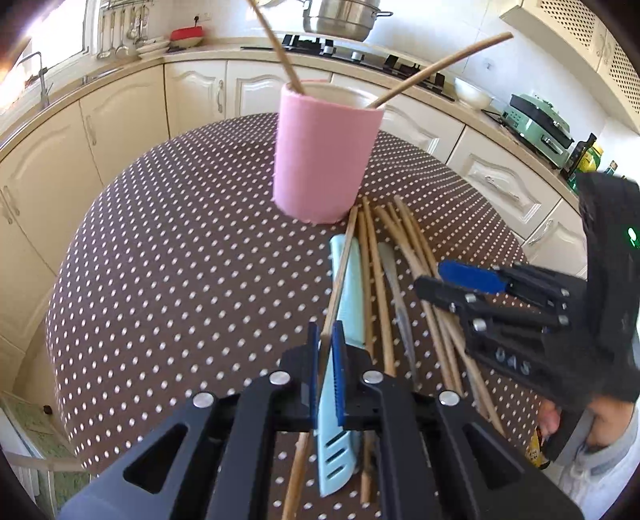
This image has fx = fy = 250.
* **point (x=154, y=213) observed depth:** 19 cm
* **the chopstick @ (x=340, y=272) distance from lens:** 18 cm
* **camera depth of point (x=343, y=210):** 22 cm
